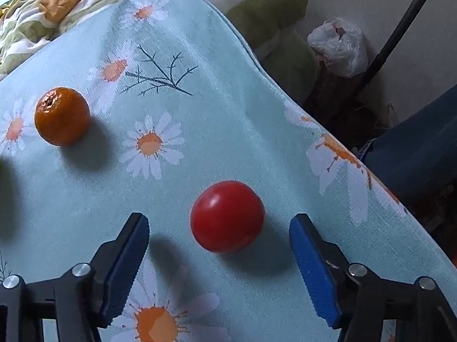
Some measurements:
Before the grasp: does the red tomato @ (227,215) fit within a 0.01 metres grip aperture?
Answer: no
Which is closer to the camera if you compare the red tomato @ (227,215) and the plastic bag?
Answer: the red tomato
